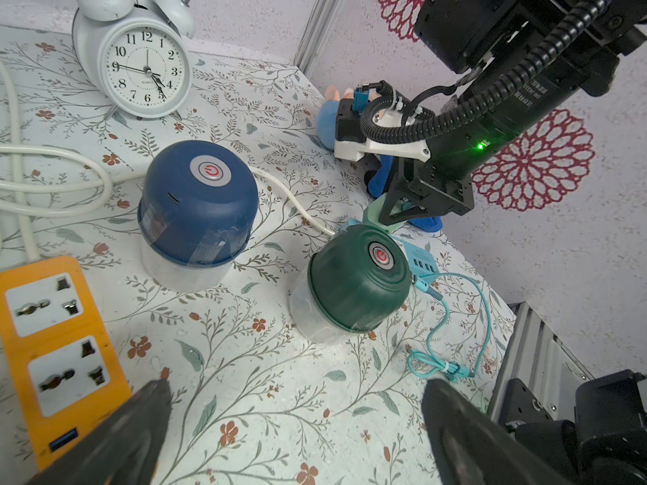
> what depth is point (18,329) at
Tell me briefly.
Estimated at 15.6 cm.
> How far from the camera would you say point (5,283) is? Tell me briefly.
I'd estimate 16.4 cm.
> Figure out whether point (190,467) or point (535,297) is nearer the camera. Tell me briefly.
Point (190,467), by the look of it.
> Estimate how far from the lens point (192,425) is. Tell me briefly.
Depth: 20.0 cm.
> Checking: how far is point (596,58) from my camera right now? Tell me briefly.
I'd say 19.0 cm.
